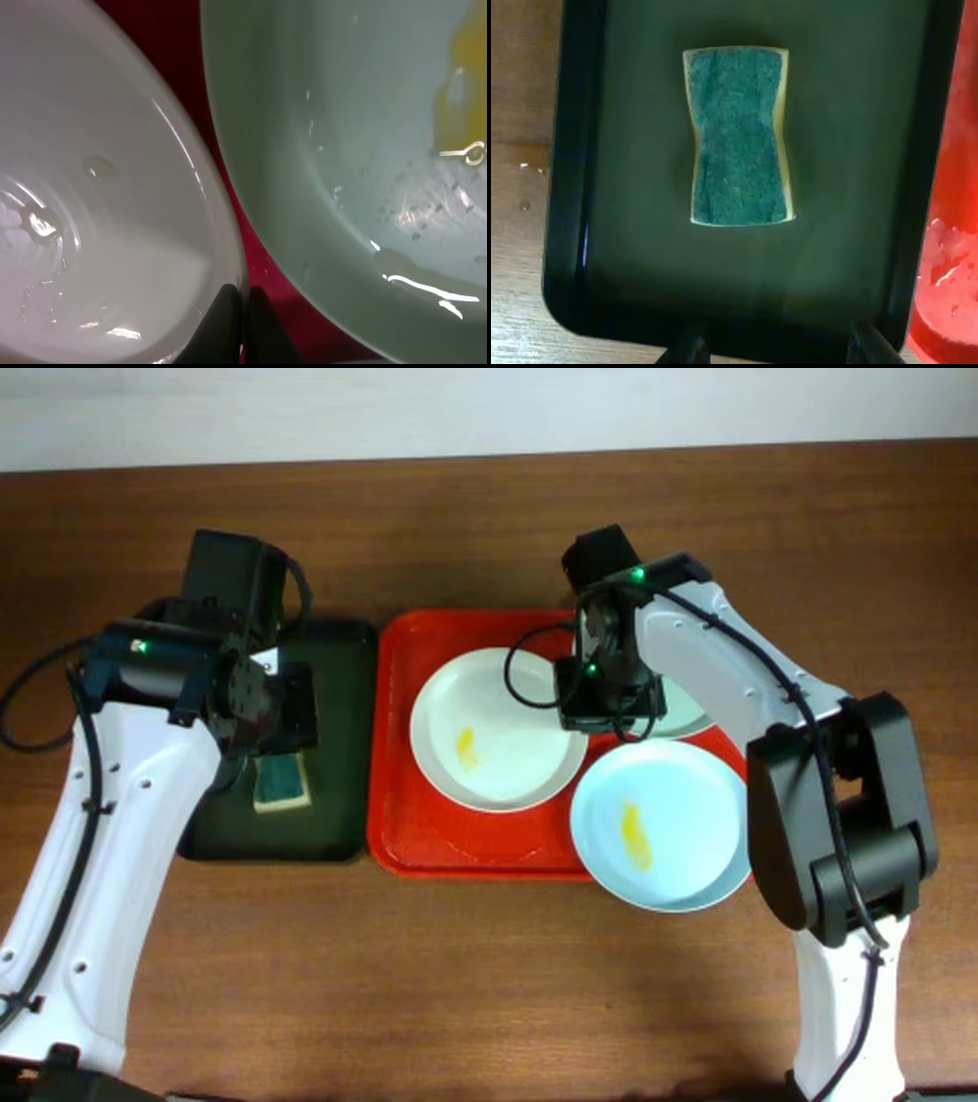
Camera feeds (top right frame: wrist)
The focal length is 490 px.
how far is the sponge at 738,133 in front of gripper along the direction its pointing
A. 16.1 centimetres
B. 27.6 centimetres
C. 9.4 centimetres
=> A
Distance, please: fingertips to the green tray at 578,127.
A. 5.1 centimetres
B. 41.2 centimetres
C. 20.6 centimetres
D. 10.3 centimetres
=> C
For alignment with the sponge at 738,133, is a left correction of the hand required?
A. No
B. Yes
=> B
